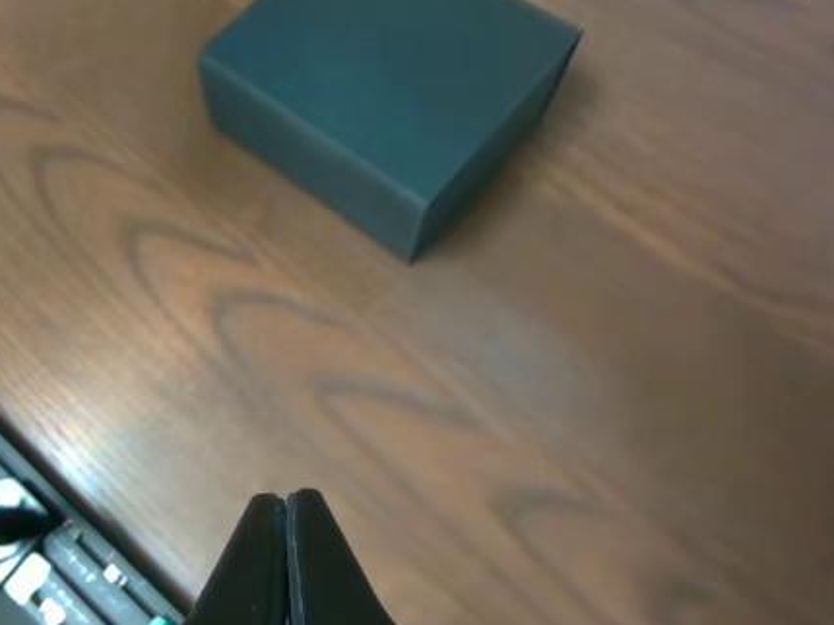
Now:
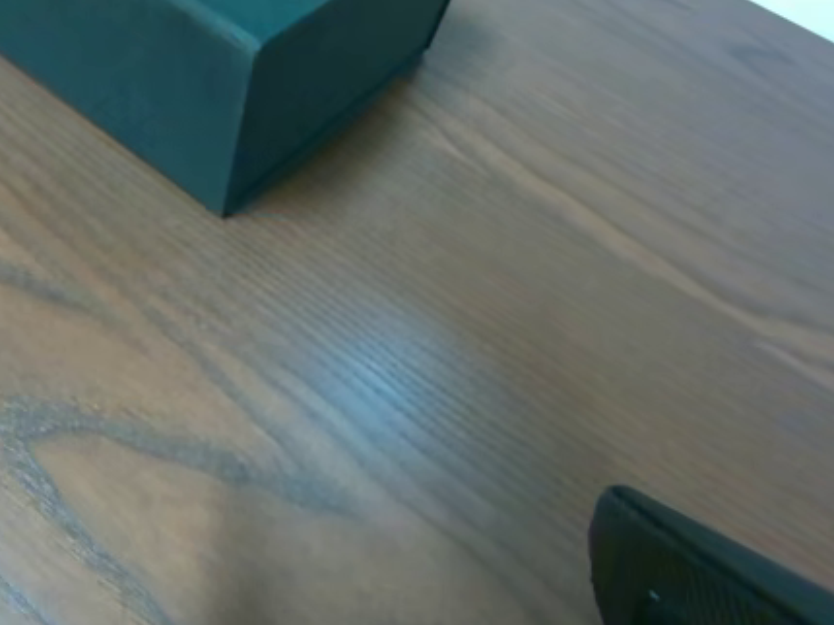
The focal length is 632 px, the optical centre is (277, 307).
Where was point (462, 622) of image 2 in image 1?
[536, 479]
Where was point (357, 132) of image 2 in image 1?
[491, 192]
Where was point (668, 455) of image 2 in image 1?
[676, 396]
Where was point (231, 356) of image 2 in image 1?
[418, 347]
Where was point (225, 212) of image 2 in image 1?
[410, 263]
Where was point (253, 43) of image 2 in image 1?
[423, 203]
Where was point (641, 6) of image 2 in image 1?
[745, 20]
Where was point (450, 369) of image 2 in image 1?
[542, 349]
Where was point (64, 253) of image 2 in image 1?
[328, 295]
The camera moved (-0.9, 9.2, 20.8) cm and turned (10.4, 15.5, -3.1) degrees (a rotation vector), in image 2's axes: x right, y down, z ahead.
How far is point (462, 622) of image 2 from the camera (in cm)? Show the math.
In image 1: (536, 479)
Lens distortion: small
With the camera's turn undone = (536, 479) rotated by (-10.4, -15.5, 3.1) degrees = (350, 603)
Disparity in x = 350 - 462 = -112 px
Pixels from centre = 350 - 277 = 73 px
Depth = (focal length × move right - pixels from centre × move ahead) / disparity = (632 × (-0.9) - 73 × 20.8) / (-112) = (-568.8 - 1518.4) / (-112) = -2087.2 / (-112) = 18.6 cm
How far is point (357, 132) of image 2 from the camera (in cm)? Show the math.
In image 1: (491, 192)
Lens distortion: small
With the camera's turn undone = (491, 192) rotated by (-10.4, -15.5, 3.1) degrees = (313, 318)
Disparity in y = 318 - 132 = 186 px
Pixels from centre = 318 - 307 = 11 px
Depth = (focal length × move down - pixels from centre × move ahead) / disparity = (632 × 9.2 - 11 × 20.8) / 186 = (5814.4 - 228.8) / 186 = 5585.6 / 186 = 30.0 cm
